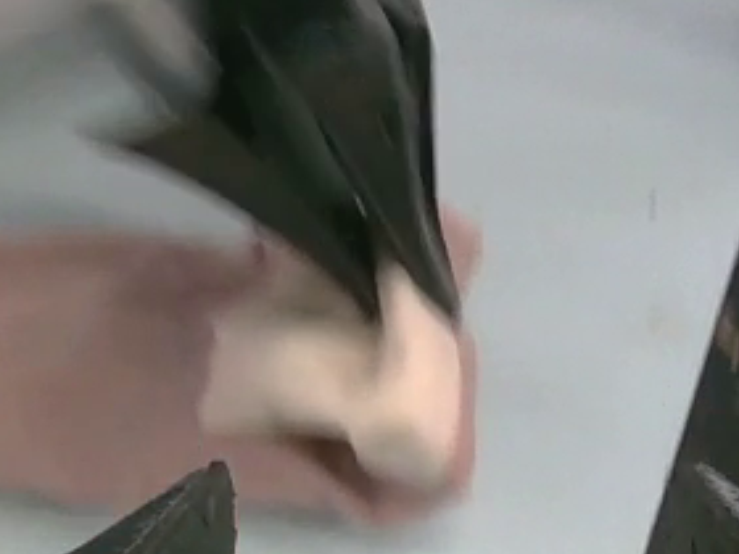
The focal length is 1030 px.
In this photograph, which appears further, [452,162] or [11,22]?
[452,162]

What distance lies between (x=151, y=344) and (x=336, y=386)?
6.4cm

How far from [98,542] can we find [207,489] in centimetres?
2.3

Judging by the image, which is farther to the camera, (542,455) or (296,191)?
(542,455)

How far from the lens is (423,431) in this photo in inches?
9.34

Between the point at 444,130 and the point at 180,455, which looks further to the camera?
the point at 444,130

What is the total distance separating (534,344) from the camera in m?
0.31

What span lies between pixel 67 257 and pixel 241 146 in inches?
4.61

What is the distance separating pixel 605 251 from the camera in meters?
0.33

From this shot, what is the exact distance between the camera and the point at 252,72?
0.20 metres

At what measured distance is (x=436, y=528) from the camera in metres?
0.27

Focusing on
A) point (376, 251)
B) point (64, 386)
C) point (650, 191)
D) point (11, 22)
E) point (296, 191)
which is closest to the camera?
point (11, 22)

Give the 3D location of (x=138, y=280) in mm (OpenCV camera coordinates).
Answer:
(-66, 2, 304)

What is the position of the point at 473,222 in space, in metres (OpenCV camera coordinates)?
(0.035, -0.017, 0.340)

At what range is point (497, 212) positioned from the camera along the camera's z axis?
344mm

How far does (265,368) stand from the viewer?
0.26m

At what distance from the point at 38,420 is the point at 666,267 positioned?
0.635 feet

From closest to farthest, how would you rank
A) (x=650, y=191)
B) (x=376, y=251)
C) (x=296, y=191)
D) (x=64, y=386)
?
(x=296, y=191) → (x=376, y=251) → (x=64, y=386) → (x=650, y=191)

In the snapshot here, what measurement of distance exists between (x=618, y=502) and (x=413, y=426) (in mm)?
72

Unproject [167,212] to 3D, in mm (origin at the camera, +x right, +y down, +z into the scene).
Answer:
(-65, -20, 347)

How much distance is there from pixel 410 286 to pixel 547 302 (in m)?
0.08

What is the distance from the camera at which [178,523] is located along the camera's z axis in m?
0.12

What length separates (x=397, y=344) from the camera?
249 millimetres
